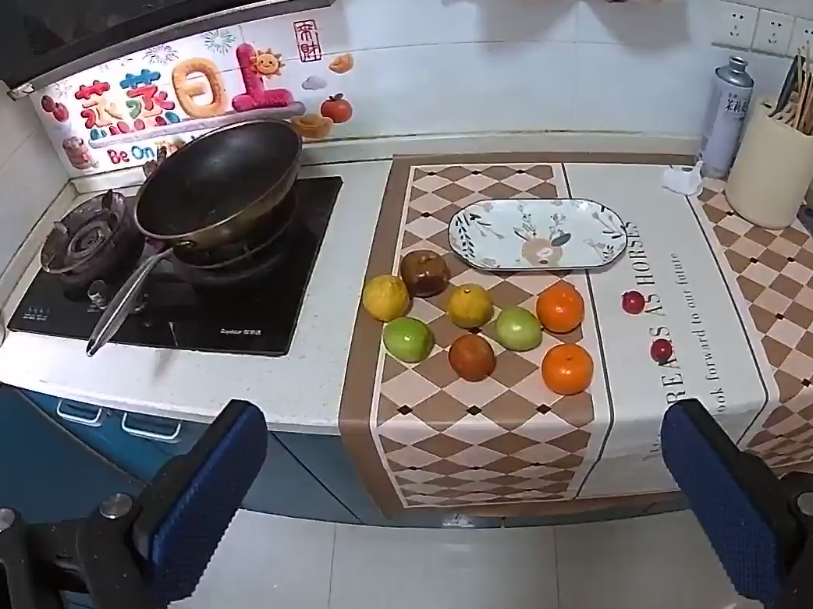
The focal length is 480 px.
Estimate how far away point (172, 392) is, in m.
0.586
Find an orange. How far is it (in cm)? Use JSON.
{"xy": [566, 367], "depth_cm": 55.9}
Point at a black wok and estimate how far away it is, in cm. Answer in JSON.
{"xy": [223, 185], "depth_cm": 79.6}
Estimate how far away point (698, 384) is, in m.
0.563
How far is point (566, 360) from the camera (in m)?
0.564
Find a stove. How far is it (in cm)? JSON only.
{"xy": [240, 304], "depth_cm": 69.1}
